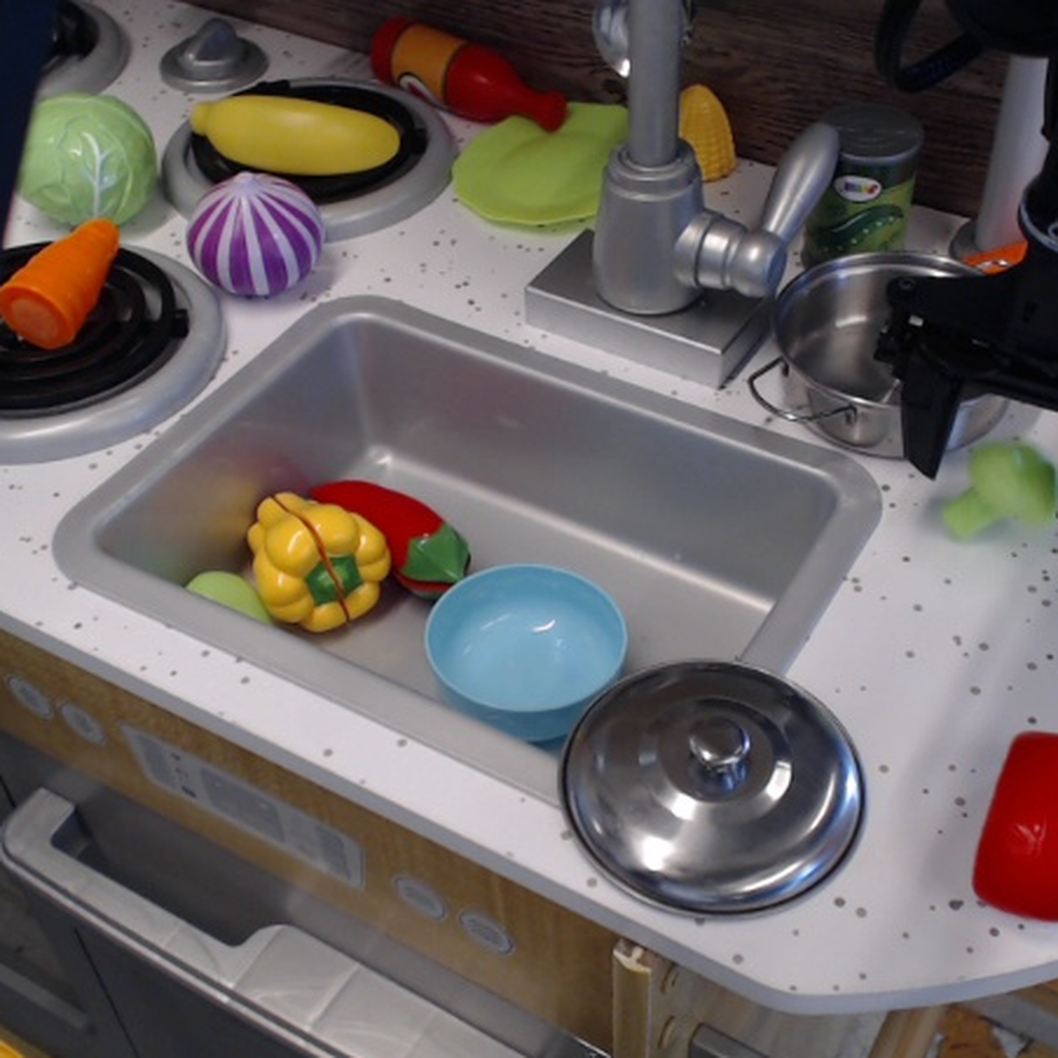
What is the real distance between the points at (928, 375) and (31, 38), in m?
0.35
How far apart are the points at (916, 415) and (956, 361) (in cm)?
2.2
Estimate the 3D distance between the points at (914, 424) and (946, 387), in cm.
2.2
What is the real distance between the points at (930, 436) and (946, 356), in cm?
3.1
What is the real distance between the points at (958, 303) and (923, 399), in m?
0.03
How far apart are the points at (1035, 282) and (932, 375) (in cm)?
4.8
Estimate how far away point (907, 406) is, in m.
0.46
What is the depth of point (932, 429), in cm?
46.1
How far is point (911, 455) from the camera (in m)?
0.47
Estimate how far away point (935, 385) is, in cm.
44.6
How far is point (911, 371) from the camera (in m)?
0.45
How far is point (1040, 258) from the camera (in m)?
0.40
